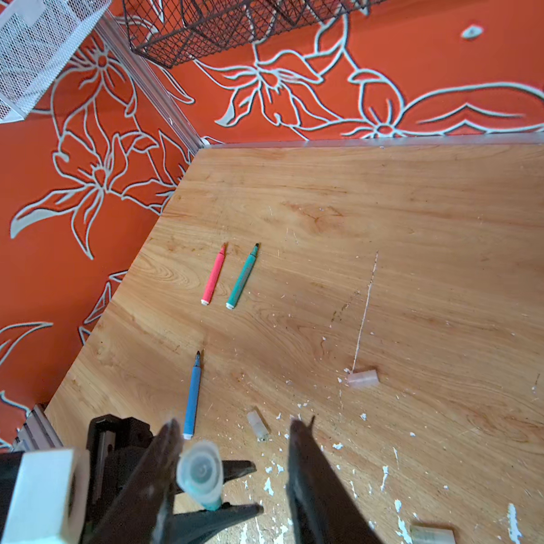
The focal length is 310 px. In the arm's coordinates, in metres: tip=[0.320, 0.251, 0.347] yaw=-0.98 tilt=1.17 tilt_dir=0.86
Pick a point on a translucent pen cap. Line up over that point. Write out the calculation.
Translucent pen cap: pixel (198, 471)
Spot straight below the gripper: (391, 478)
Gap right in the image ≈ -0.014 m
Gap up in the image ≈ -0.007 m (measured parallel to the ground, though from here the point appears above the landing spot)
Image right, in the arm's axes = (cos(yaw), sin(yaw)) = (cos(-0.98), sin(-0.98)) = (0.557, -0.830)
Image up, in the arm's axes = (-sin(yaw), cos(yaw)) = (0.830, 0.557)
Move = gap right × image right + gap up × image up = -0.014 × (0.557, -0.830) + (-0.007) × (0.830, 0.557) = (-0.014, 0.008) m
Goal = tip + move = (0.320, 0.251) + (-0.014, 0.008) = (0.306, 0.259) m
Distance to move = √((-0.014)² + 0.008²) = 0.016 m
Lined up already (within 0.02 m)? 0.016 < 0.02, so yes
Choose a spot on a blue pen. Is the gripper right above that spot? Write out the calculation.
Blue pen: pixel (195, 371)
Spot straight below the gripper: (391, 478)
Gap right in the image ≈ -0.256 m
Gap up in the image ≈ 0.145 m
Image right, in the arm's axes = (cos(yaw), sin(yaw)) = (cos(-0.98), sin(-0.98)) = (0.557, -0.830)
Image up, in the arm's axes = (-sin(yaw), cos(yaw)) = (0.830, 0.557)
Move = gap right × image right + gap up × image up = -0.256 × (0.557, -0.830) + 0.145 × (0.830, 0.557) = (-0.022, 0.293) m
Goal = tip + move = (0.320, 0.251) + (-0.022, 0.293) = (0.298, 0.544) m
Distance to move = √((-0.022)² + 0.293²) = 0.294 m
Lined up (within 0.02 m)? 0.294 ≥ 0.02, so no
